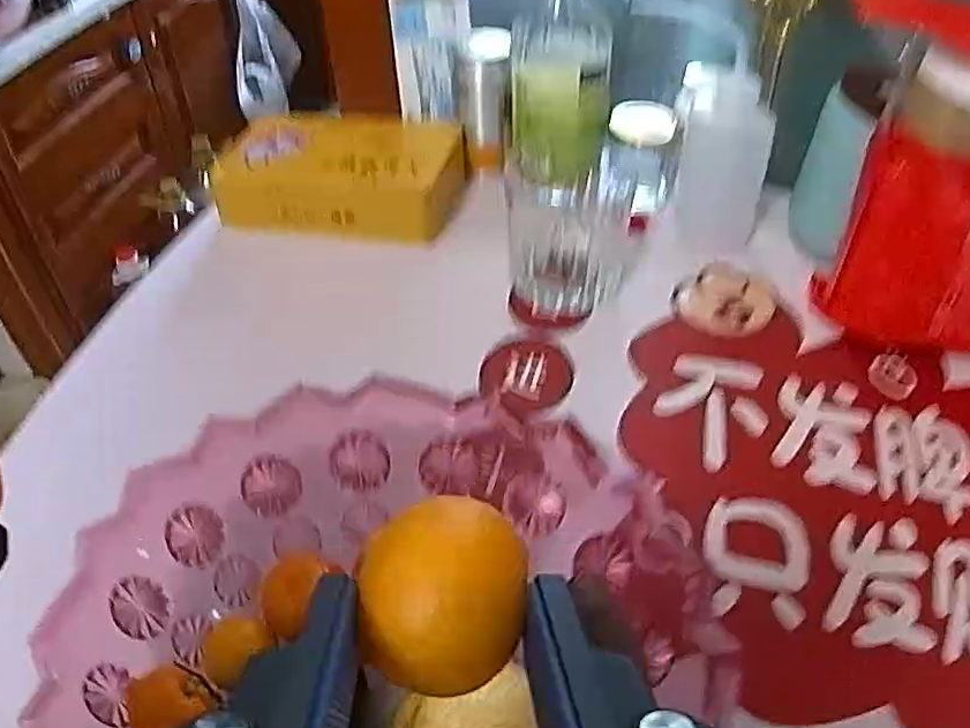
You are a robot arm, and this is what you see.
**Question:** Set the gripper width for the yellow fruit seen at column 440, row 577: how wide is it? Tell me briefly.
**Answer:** The yellow fruit seen at column 440, row 577 is roughly 2.8 cm across.

